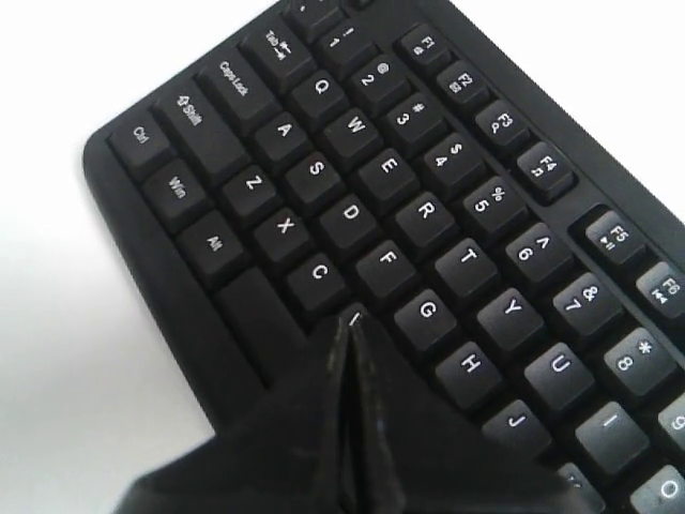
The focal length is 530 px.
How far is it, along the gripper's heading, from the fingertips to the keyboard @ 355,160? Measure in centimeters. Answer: 6.8
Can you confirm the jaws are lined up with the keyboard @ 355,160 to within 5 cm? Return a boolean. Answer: True
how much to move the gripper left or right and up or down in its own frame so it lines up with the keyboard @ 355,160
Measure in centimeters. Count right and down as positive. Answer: (0.4, -3.7)
